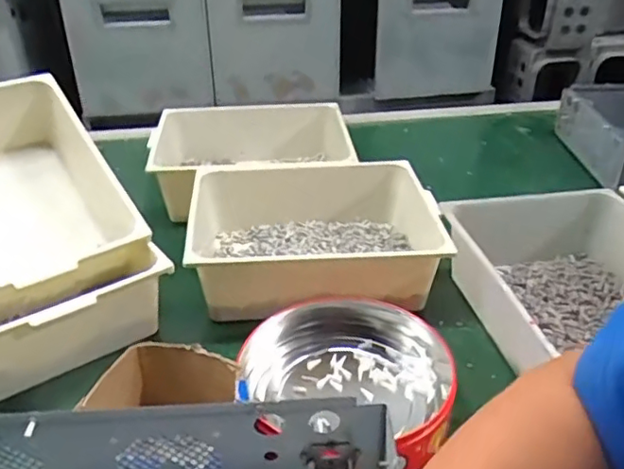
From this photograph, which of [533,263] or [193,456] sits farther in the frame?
[533,263]

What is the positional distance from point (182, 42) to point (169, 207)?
544 mm

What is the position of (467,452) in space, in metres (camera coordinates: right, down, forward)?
(0.068, 0.095, 0.265)

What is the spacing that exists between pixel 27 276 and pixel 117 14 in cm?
78.5

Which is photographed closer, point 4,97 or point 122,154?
point 4,97

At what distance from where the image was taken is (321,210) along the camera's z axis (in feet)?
3.513

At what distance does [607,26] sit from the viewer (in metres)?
1.510

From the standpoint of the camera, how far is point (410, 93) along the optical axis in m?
1.645

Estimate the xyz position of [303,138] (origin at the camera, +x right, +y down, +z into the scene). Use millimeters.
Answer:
(-19, -200, 1260)

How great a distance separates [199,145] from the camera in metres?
1.264

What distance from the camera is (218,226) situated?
102.5cm

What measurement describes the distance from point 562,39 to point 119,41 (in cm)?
106.5

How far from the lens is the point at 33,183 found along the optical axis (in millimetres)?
966

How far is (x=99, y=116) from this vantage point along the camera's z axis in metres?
1.461

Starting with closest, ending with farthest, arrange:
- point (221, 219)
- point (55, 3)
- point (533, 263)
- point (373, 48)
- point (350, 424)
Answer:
point (350, 424) → point (533, 263) → point (221, 219) → point (55, 3) → point (373, 48)

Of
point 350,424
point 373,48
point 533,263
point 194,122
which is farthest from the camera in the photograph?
point 373,48

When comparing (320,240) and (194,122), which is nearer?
(320,240)

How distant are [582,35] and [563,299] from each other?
3.090 ft

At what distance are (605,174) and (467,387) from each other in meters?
0.640

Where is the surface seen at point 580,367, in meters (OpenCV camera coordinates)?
(0.131, 0.065, 0.294)

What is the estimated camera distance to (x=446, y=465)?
0.256 metres

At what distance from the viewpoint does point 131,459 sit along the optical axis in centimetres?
43.1

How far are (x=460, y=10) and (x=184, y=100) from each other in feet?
2.326
